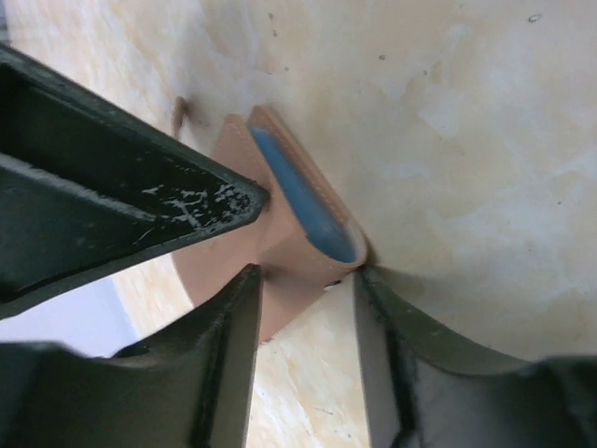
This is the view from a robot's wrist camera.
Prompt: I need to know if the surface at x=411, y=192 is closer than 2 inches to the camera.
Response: No.

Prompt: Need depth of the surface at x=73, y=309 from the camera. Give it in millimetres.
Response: 588 millimetres.

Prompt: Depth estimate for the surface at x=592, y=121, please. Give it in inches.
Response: 3.1 inches.

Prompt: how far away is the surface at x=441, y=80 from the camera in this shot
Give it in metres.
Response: 0.100 metres.

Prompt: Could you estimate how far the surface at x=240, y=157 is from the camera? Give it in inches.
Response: 6.0 inches.

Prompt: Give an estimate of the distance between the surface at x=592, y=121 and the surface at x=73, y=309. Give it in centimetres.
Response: 65.5 centimetres.

